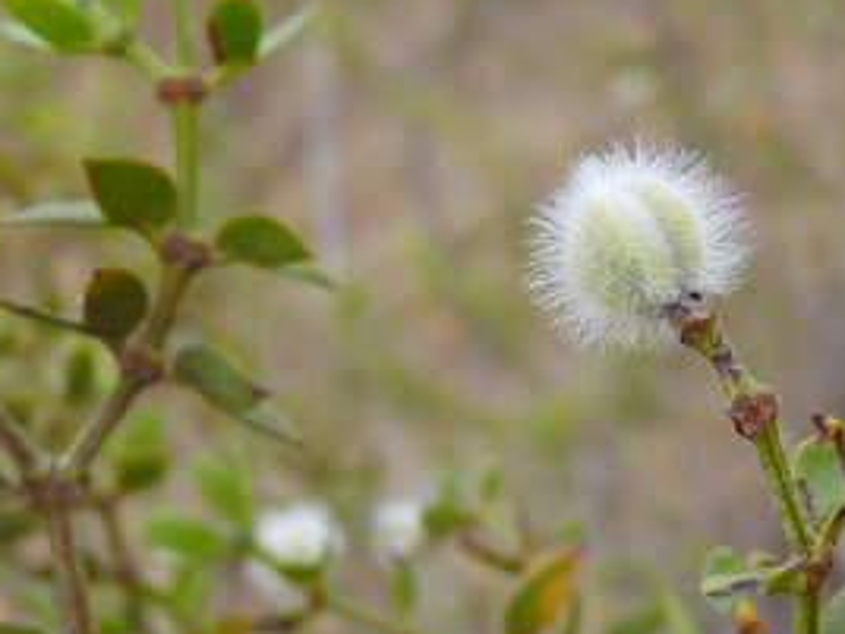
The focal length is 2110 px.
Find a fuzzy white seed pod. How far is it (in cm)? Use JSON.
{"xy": [635, 244], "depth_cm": 10.1}
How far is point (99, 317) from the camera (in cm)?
11.4
